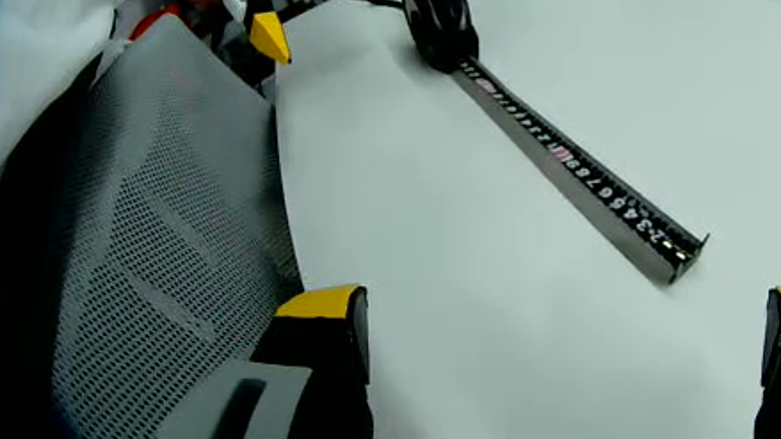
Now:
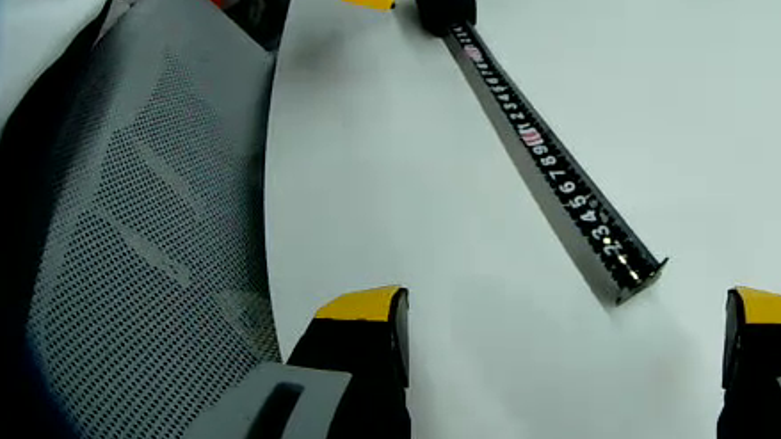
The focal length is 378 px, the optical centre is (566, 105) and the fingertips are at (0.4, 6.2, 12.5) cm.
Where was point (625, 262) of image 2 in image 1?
[671, 246]
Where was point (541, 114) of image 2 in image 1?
[565, 133]
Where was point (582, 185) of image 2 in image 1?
[618, 189]
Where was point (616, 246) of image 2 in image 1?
[659, 234]
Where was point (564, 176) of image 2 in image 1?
[601, 184]
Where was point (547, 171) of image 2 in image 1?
[584, 181]
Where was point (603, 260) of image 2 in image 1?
[653, 246]
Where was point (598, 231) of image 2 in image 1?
[642, 225]
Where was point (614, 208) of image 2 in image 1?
[651, 203]
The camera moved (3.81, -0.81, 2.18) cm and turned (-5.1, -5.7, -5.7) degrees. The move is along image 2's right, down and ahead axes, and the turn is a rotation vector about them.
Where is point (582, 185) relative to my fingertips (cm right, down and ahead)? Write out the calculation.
In image 1: (618, 189)
Lens distortion: small
Corrected for the turn = (618, 189) rotated by (5.1, 5.7, 5.7) degrees = (649, 162)
Parallax in x = 649 - 582 = 67 px
Pixels from centre = 649 - 566 = 83 px
Depth = (focal length * move right - pixels from centre * move ahead) / parallax = (378 * 3.81 - 83 * 2.18) / 67 = (1440.18 - 180.94) / 67 = 1259.24 / 67 = 18.8 cm
Right of the camera = (x - centre x) * depth / focal length = (582 - 566) * 18.8 / 378 = 0.8 cm
Down from the camera = (y - centre y) * depth / focal length = (185 - 105) * 18.8 / 378 = 4.0 cm
Offset = (right, down, depth) - fingertips = (0.8, 4.0, 18.8) - (0.4, 6.2, 12.5) = (0.4, -2.2, 6.3) cm
Is that point where the fingertips would close? no
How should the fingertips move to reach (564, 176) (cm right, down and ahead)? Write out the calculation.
In image 1: (601, 184)
Lens distortion: small
Corrected for the turn = (601, 184) rotated by (5.1, 5.7, 5.7) degrees = (632, 155)
Parallax in x = 632 - 564 = 68 px
Pixels from centre = 632 - 566 = 66 px
Depth = (focal length * move right - pixels from centre * move ahead) / parallax = (378 * 3.81 - 66 * 2.18) / 68 = (1440.18 - 143.88) / 68 = 1296.3 / 68 = 19.1 cm
Right of the camera = (x - centre x) * depth / focal length = (564 - 566) * 19.1 / 378 = -0.1 cm
Down from the camera = (y - centre y) * depth / focal length = (176 - 105) * 19.1 / 378 = 3.6 cm
Offset = (right, down, depth) - fingertips = (-0.1, 3.6, 19.1) - (0.4, 6.2, 12.5) = (-0.5, -2.6, 6.6) cm
Is that point where the fingertips would close? no
